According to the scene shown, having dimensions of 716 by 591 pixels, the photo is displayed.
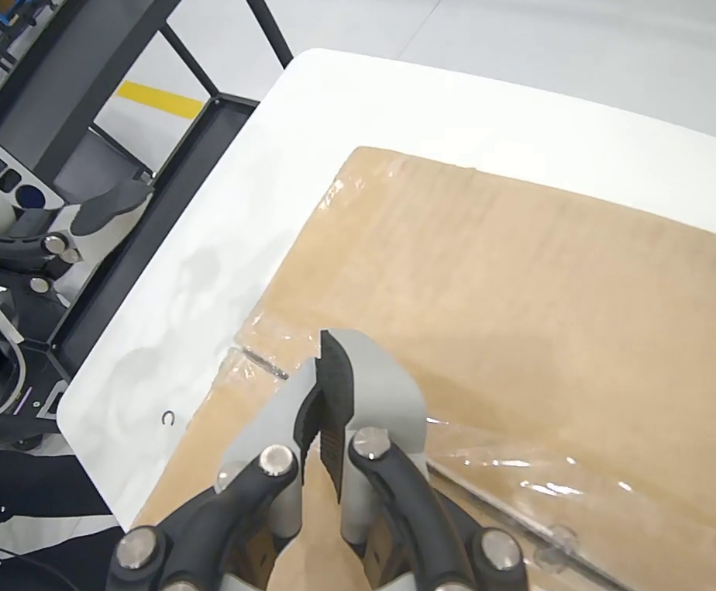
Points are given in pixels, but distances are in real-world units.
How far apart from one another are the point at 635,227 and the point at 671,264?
0.019 meters

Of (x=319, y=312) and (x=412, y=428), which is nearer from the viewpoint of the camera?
(x=412, y=428)

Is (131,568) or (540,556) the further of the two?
(540,556)

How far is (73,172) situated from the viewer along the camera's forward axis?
1.397m

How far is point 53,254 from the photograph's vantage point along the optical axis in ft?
0.581

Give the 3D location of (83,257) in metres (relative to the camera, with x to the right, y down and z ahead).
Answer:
(-0.137, -0.019, 0.179)

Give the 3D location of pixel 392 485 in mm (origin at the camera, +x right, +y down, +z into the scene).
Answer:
(7, 39, 73)

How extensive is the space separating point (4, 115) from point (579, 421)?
0.888m

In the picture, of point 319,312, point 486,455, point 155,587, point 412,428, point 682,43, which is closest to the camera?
point 155,587

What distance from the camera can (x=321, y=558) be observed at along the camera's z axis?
138mm

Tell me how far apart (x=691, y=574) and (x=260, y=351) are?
17.6 centimetres

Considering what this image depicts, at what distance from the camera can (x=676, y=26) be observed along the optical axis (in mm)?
961

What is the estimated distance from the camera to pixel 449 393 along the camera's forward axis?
142 mm

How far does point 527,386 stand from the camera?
135 millimetres

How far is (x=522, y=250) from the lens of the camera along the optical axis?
15.6 centimetres

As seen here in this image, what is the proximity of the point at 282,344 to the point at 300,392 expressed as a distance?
75 millimetres

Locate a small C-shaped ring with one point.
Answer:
[167,418]

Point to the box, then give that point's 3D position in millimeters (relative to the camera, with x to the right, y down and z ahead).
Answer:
(549, 295), at (73, 1, 145)

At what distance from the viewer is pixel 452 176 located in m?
0.181
